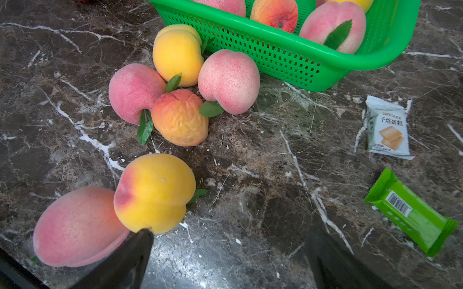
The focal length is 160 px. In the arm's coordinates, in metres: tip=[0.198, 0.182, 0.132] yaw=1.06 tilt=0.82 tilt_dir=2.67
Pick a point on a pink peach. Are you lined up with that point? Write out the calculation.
Pink peach: pixel (77, 225)
Going straight down, the gripper lands at: (235, 220)
Offset right in the image: about -0.148 m
Offset up in the image: about -0.002 m
Image right, in the arm's axes = (cos(yaw), sin(yaw)) = (cos(1.06), sin(1.06)) = (0.489, 0.872)
Image up, in the arm's axes = (-sin(yaw), cos(yaw)) = (-0.872, 0.489)
Move = offset right * image right + offset up * image up = -0.148 * (0.489, 0.872) + (-0.002) * (-0.872, 0.489) = (-0.071, -0.130) m
Target = tip + move = (0.198, 0.182) + (-0.071, -0.130) = (0.127, 0.052) m
Length of the move = sqrt((-0.071)^2 + (-0.130)^2) = 0.148 m
Lined up (within 0.02 m)? 0.148 >= 0.02, so no
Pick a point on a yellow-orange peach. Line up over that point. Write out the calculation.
Yellow-orange peach: pixel (155, 193)
Going straight down, the gripper lands at: (235, 220)
Offset right in the image: about -0.076 m
Offset up in the image: about 0.026 m
Image right, in the arm's axes = (cos(yaw), sin(yaw)) = (cos(1.06), sin(1.06)) = (0.489, 0.872)
Image up, in the arm's axes = (-sin(yaw), cos(yaw)) = (-0.872, 0.489)
Move = offset right * image right + offset up * image up = -0.076 * (0.489, 0.872) + 0.026 * (-0.872, 0.489) = (-0.060, -0.054) m
Target = tip + move = (0.198, 0.182) + (-0.060, -0.054) = (0.138, 0.128) m
Length of the move = sqrt((-0.060)^2 + (-0.054)^2) = 0.081 m
Already lined up (within 0.02 m)? 0.081 >= 0.02, so no
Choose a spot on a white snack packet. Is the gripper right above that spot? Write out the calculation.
White snack packet: pixel (387, 127)
Going straight down, the gripper lands at: (235, 220)
Offset right in the image: about 0.209 m
Offset up in the image: about 0.112 m
Image right, in the arm's axes = (cos(yaw), sin(yaw)) = (cos(1.06), sin(1.06)) = (0.489, 0.872)
Image up, in the arm's axes = (-sin(yaw), cos(yaw)) = (-0.872, 0.489)
Move = offset right * image right + offset up * image up = 0.209 * (0.489, 0.872) + 0.112 * (-0.872, 0.489) = (0.005, 0.237) m
Target = tip + move = (0.198, 0.182) + (0.005, 0.237) = (0.203, 0.419) m
Length of the move = sqrt(0.005^2 + 0.237^2) = 0.237 m
Lined up (within 0.02 m)? 0.237 >= 0.02, so no
